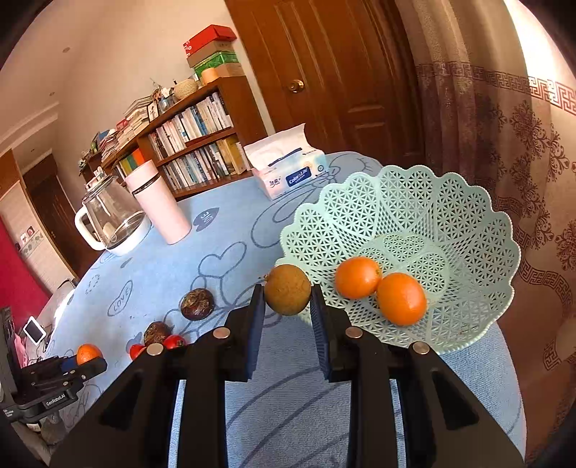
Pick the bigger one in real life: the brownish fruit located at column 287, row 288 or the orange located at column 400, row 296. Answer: The orange.
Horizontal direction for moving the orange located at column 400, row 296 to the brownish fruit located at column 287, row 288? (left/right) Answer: Left.
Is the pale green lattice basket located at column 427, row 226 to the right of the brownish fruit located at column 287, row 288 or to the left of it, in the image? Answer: Right.
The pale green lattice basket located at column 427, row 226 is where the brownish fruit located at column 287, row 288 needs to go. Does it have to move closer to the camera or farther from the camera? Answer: Farther.
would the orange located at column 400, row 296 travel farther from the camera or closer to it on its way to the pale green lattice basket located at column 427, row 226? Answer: Farther.
